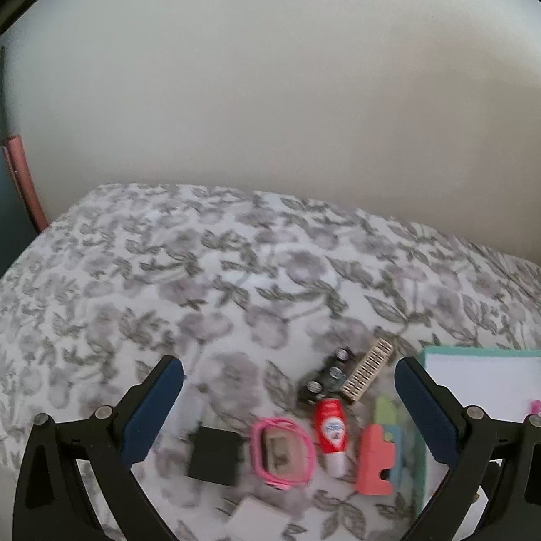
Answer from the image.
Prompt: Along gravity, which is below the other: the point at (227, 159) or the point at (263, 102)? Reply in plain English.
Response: The one that's lower is the point at (227, 159).

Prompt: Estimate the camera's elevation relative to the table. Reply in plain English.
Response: The lens's height over the table is 25.0cm.

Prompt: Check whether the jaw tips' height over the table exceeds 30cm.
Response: No.

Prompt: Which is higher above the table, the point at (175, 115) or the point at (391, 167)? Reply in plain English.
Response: The one that's higher is the point at (175, 115).

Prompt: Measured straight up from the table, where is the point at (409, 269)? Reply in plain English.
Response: Measured up from the table, the point at (409, 269) is at 0.0cm.

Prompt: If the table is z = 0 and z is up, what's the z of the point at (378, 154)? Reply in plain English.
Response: The point at (378, 154) is 10.5cm above the table.

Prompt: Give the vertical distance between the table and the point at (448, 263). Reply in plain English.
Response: Relative to the table, the height of the point at (448, 263) is 0.0cm.

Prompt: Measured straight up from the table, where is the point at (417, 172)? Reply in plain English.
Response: Measured up from the table, the point at (417, 172) is at 8.9cm.

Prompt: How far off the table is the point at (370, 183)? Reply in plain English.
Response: Relative to the table, the height of the point at (370, 183) is 4.3cm.

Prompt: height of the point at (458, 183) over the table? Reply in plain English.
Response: Relative to the table, the height of the point at (458, 183) is 9.5cm.

